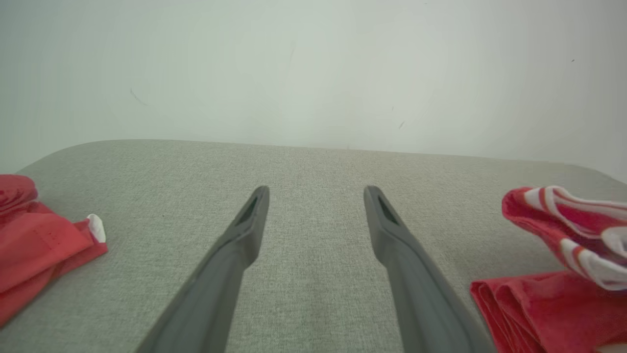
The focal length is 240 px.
Q: Depth check: which is nearer the camera, the point at (51,160) or the garment near (539,304)?
A: The garment near (539,304)
Q: How far does the point at (277,76) lie from the point of view of this shot, in cm?
A: Approximately 46.6 centimetres
Q: I'd like to know which is nearer the camera: the point at (414,71) or the point at (368,157).
A: The point at (368,157)
Q: From where this photo was taken, how far away is the point at (362,117), in cm?
A: Approximately 52.2 centimetres
Q: From where this photo was taken, how far away is the point at (355,71), in cm?
A: Approximately 47.4 centimetres
Q: i need the depth for the point at (125,93)
(in cm)
A: Approximately 45.6 centimetres
